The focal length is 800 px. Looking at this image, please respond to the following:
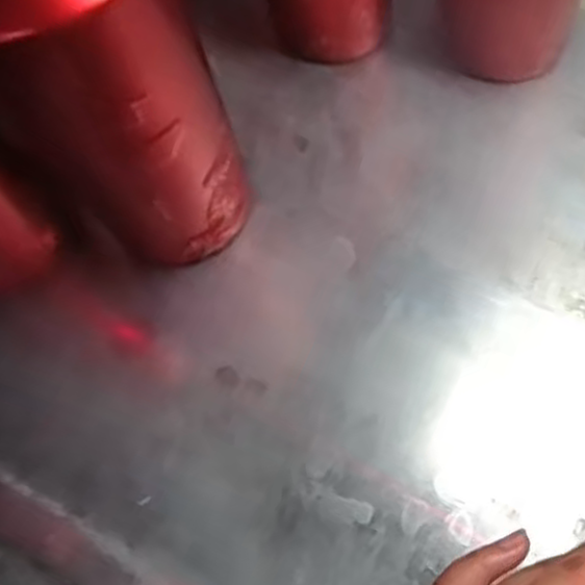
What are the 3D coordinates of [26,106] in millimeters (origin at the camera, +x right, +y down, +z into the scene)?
(-99, -71, 334)

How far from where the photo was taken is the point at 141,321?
1.410ft

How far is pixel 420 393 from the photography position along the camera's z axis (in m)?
0.384

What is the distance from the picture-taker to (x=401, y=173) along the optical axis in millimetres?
434

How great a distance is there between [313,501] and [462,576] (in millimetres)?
104

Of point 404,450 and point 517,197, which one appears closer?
point 404,450

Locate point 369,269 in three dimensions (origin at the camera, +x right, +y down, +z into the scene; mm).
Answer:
(40, -12, 415)

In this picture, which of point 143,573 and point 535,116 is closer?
point 143,573

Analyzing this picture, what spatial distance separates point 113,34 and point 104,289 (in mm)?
174

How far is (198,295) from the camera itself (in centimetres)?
43.0

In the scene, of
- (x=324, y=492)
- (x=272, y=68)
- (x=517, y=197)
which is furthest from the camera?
(x=272, y=68)

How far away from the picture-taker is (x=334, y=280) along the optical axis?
41.5 centimetres

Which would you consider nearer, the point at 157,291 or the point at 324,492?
the point at 324,492

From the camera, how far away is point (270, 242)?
43.1cm

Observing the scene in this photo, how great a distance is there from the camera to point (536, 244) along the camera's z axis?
0.406 meters

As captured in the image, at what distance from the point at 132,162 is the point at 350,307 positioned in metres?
0.126

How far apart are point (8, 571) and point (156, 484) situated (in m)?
0.070

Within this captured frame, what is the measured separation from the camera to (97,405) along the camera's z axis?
41.4 centimetres

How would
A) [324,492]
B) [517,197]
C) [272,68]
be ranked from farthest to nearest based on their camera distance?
[272,68], [517,197], [324,492]

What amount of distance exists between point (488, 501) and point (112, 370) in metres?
0.197

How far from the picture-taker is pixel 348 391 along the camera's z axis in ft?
1.281

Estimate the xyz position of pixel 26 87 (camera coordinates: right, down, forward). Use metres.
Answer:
(-0.096, -0.076, 0.324)

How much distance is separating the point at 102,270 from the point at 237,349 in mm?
82
